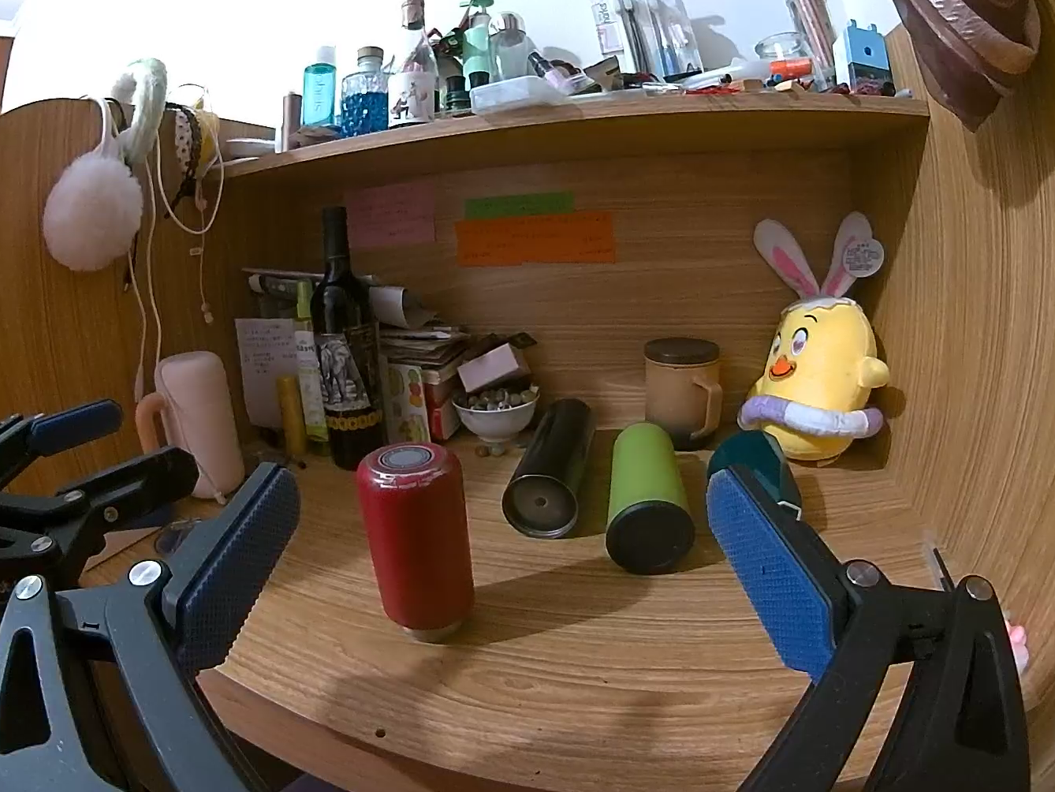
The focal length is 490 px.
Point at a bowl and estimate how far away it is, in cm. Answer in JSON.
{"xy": [494, 427], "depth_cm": 57.5}
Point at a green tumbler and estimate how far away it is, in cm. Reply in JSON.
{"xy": [648, 516], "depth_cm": 31.4}
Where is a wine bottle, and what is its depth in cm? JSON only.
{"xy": [345, 334], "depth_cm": 50.0}
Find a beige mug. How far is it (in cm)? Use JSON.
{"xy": [683, 369], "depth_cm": 50.2}
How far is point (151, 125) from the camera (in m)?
0.372
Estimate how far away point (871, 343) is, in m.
0.388
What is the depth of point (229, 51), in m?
0.725
